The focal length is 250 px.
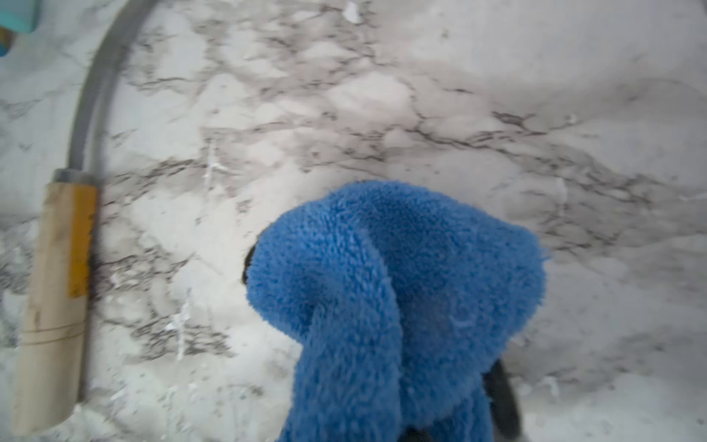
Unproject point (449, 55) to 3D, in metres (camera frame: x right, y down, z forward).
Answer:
(0.047, -0.077, 0.124)

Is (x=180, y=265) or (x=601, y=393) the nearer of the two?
(x=601, y=393)

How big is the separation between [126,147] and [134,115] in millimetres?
20

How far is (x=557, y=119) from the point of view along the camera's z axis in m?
0.111

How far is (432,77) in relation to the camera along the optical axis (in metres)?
0.124

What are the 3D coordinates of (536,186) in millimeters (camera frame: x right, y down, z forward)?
(81, -14, 110)

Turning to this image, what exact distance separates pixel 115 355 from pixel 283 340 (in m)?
0.110

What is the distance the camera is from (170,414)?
13.6 cm

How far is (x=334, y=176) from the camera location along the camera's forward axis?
0.426ft

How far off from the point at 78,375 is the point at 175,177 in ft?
0.399

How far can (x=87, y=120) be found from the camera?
0.538 feet

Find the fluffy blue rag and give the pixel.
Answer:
[398,286]

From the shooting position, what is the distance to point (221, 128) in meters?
0.147

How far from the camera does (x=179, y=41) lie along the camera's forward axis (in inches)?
6.29

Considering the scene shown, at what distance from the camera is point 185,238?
145 mm

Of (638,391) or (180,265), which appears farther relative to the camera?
(180,265)

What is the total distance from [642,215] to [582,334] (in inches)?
2.05
